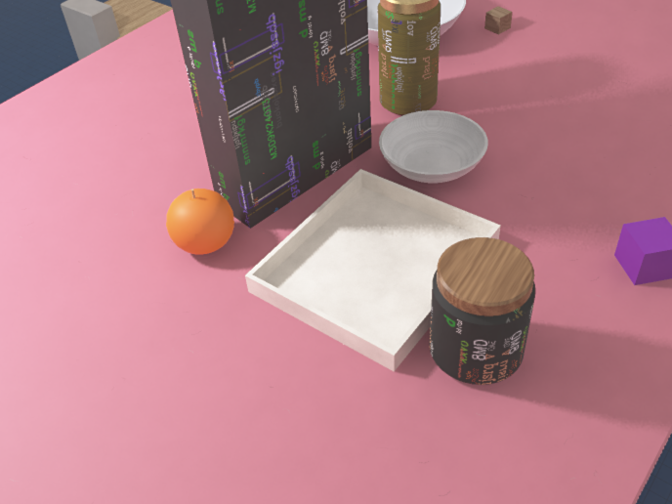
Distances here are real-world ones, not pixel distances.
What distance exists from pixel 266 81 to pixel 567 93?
0.428 meters

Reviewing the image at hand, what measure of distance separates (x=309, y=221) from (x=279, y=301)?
102 mm

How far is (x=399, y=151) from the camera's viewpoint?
0.835 metres

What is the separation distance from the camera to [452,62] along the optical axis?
3.232 ft

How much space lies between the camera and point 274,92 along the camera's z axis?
69.7 centimetres

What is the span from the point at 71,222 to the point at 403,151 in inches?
15.03

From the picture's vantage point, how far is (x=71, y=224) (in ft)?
2.602

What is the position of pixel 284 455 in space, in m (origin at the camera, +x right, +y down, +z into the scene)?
(-0.041, 0.162, 0.578)

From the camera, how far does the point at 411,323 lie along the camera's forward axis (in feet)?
2.171

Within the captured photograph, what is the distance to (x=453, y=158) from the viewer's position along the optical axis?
0.828m

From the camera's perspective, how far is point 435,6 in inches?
31.95

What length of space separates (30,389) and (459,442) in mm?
373

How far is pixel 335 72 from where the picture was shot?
747 millimetres

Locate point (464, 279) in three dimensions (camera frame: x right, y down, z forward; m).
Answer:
(0.099, 0.021, 0.560)

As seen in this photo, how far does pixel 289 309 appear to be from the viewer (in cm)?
67.6

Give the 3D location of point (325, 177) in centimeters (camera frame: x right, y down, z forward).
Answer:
(-1.2, -8.5, 82.1)

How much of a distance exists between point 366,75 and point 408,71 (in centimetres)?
8.5

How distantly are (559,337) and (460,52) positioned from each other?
50.2 centimetres
